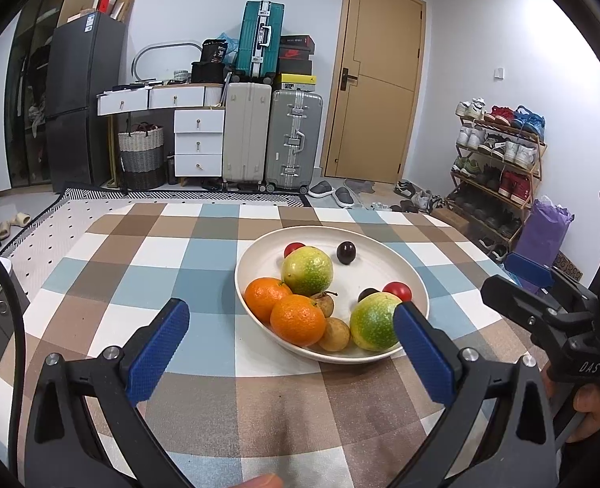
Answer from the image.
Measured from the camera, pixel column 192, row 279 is 0.24 m away.
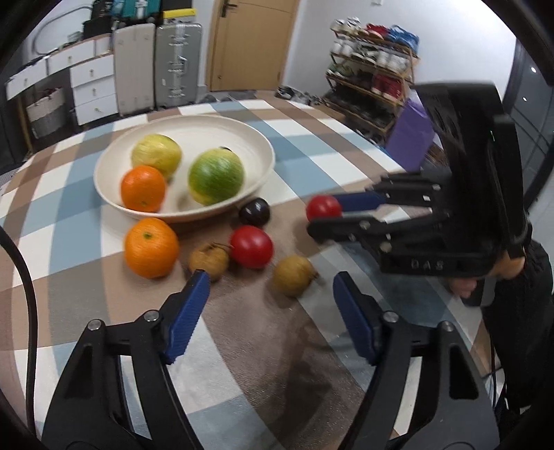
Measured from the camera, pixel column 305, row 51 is 1.73 m away.
